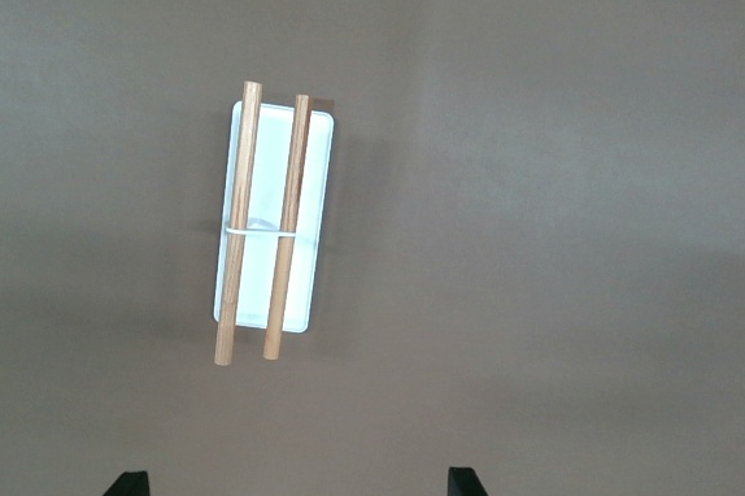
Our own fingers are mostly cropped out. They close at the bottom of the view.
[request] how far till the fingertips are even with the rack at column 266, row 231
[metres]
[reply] The forward distance from the fingertips along the gripper's pointing direction to the rack at column 266, row 231 is 0.284 metres.
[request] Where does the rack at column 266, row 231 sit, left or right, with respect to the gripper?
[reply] With respect to the fingers, the rack at column 266, row 231 is located on the left.
